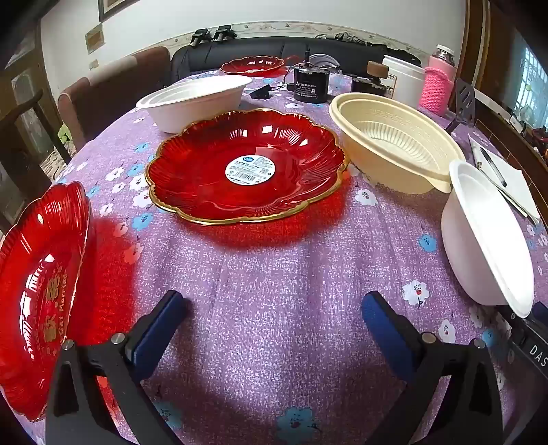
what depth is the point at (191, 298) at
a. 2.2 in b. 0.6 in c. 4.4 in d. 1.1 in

c

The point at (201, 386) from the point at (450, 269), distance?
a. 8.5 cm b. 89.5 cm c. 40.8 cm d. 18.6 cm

d

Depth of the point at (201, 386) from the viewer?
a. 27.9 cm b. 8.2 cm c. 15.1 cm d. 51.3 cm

b

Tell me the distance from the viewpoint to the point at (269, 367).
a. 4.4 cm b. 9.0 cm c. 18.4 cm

b

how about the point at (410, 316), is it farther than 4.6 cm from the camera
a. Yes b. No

a

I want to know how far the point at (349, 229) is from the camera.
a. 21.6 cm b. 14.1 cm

b

